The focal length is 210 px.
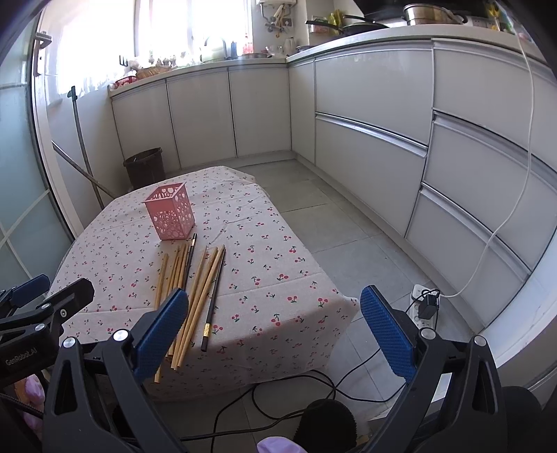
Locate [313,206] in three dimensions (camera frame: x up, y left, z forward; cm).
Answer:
(11.4, -18.6, 101.6)

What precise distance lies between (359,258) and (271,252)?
456mm

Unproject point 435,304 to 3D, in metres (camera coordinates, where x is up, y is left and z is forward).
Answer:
(-0.190, -0.415, 0.415)

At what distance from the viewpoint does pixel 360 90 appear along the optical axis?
64.5cm

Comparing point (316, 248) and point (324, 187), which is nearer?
point (316, 248)

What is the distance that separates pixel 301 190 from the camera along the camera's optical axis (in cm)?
115.3

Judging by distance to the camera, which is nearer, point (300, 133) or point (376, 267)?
point (376, 267)

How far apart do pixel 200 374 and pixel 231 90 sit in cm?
144.2

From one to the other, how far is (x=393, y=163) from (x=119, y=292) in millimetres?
828

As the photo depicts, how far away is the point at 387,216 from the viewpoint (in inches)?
28.67

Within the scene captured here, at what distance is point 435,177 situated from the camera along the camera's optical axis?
1.523 feet

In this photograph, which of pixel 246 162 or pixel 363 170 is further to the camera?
pixel 246 162

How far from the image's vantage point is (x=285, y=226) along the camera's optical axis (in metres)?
0.445

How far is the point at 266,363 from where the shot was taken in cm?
31.8

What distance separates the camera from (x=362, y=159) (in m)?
0.782

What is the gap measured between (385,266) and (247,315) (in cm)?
57.7

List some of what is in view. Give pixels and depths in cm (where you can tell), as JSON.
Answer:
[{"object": "pink perforated holder", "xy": [170, 212], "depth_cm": 38.9}, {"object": "cherry-print tablecloth", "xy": [272, 279], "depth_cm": 33.4}, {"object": "power strip", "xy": [414, 314]}]

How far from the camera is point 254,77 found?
1.139m
